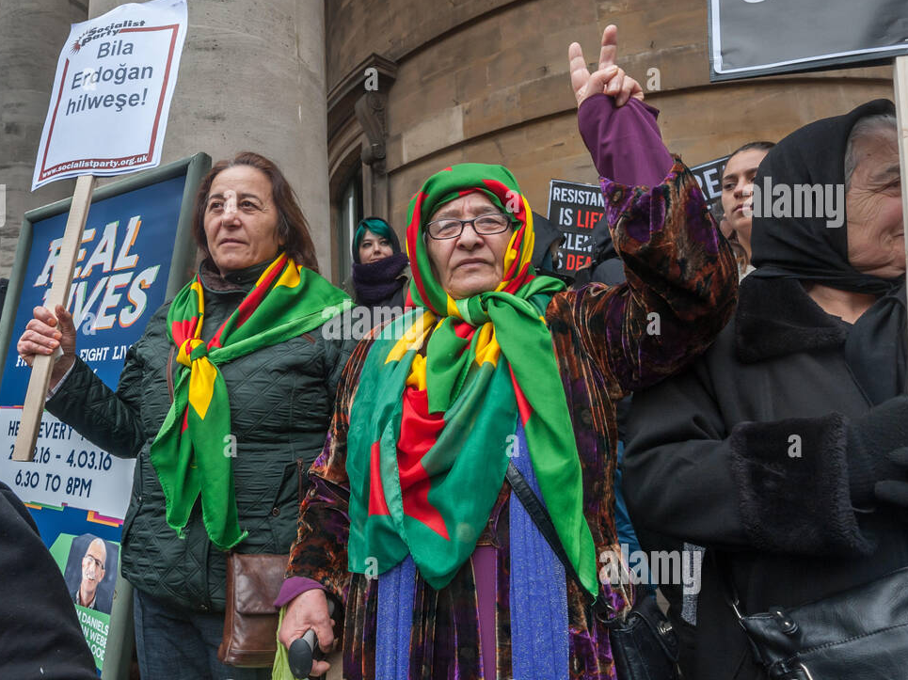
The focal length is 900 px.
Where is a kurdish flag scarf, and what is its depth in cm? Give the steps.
Pixel: (461, 405)
Edge pixels: (435, 585), (494, 167)
Span in the image = √((494 - 435)² + (585 - 167)²) = 422 px
True span ≈ 57.1 cm
Depth = focal length × true span / span in the image = 900 × 57.1 / 422 = 121.8 cm
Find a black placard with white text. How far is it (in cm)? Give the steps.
Pixel: (575, 219)
Edge pixels: (572, 181), (577, 270)
Span in the image = √((577 - 572)² + (270 - 181)²) = 89 px
True span ≈ 31.8 cm
Depth = focal length × true span / span in the image = 900 × 31.8 / 89 = 321.6 cm
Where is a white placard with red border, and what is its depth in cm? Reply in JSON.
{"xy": [114, 92], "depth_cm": 170.1}
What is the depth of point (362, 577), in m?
1.23
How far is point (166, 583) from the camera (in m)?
1.48
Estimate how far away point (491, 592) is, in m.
1.14
